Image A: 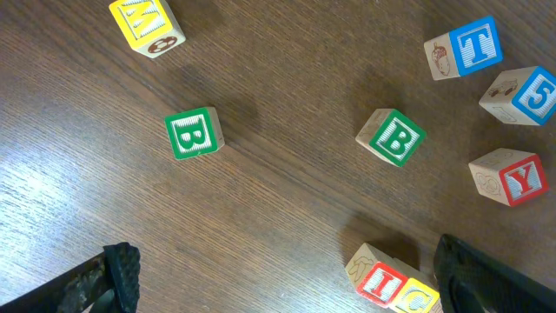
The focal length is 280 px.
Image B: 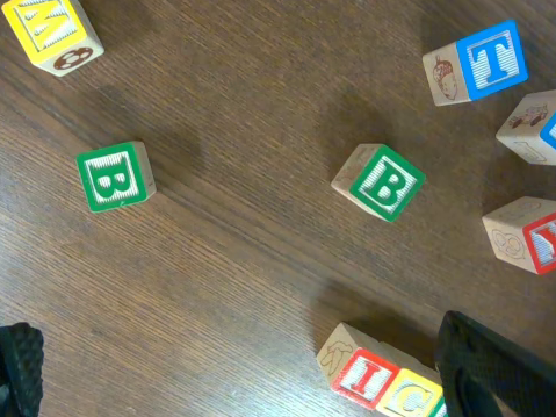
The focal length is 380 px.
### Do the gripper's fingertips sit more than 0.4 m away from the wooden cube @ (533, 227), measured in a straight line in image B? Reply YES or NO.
NO

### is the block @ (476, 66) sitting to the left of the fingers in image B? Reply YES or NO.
NO

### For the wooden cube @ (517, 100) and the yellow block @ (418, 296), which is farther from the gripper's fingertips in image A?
the wooden cube

